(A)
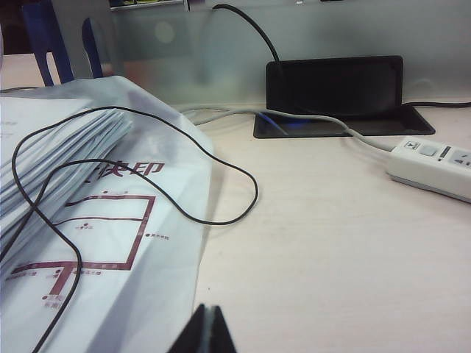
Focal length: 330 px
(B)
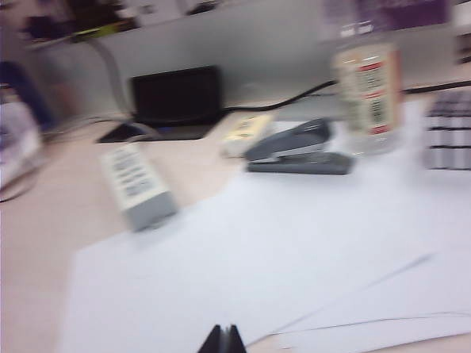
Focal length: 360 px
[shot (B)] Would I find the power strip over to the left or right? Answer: left
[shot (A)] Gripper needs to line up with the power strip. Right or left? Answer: right
